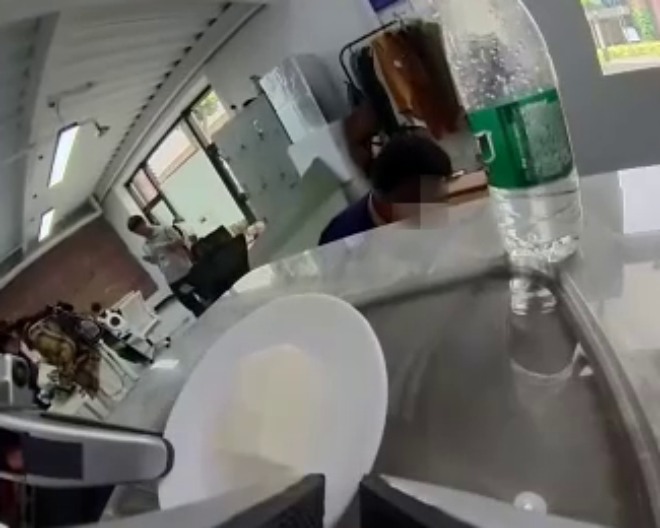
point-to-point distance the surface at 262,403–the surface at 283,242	3346 mm
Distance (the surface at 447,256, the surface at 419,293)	58 mm
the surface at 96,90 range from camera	2604 mm
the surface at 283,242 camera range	3459 mm
